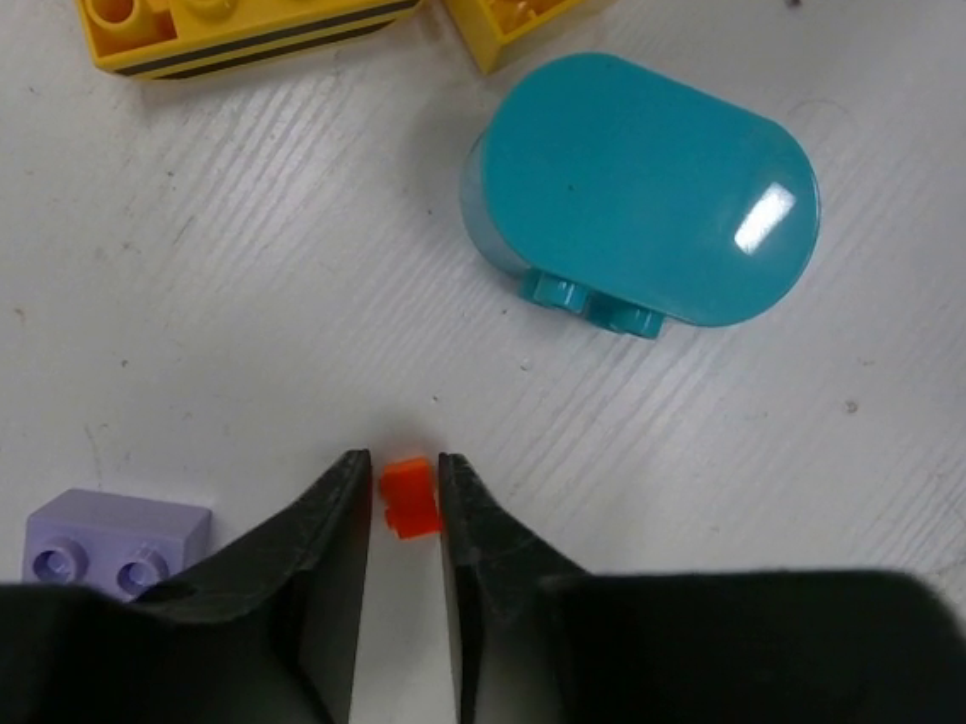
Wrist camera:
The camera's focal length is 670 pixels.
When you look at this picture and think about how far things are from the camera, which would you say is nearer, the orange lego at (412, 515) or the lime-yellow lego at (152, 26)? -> the lime-yellow lego
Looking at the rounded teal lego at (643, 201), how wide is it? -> 0.062 m
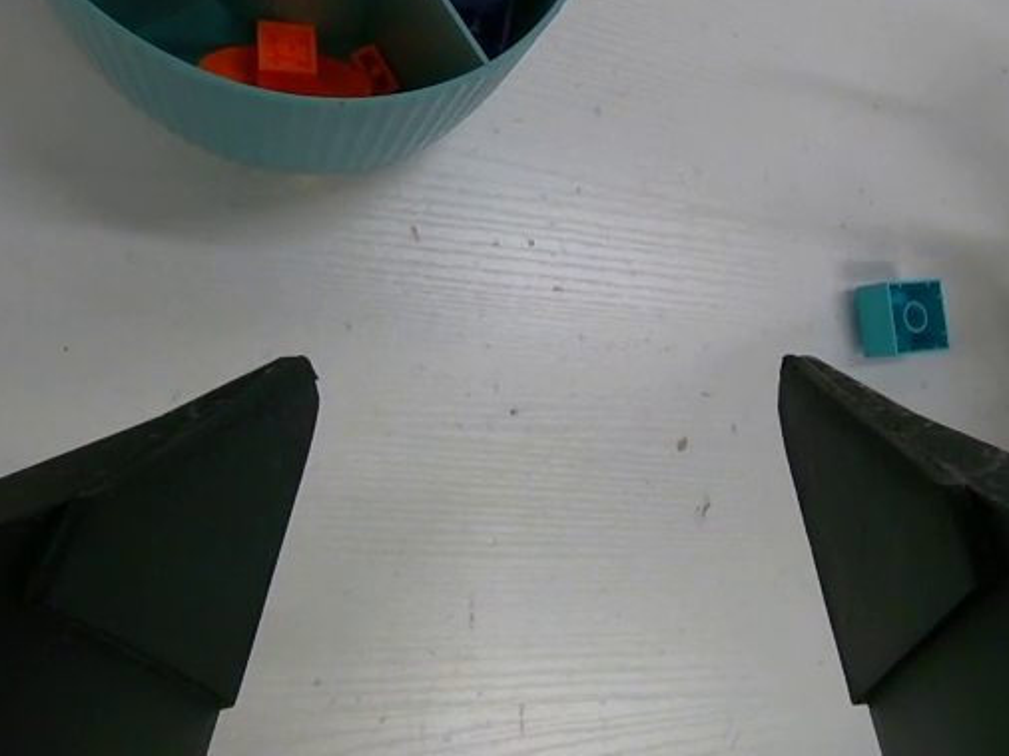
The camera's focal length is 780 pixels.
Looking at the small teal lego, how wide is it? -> 0.038 m
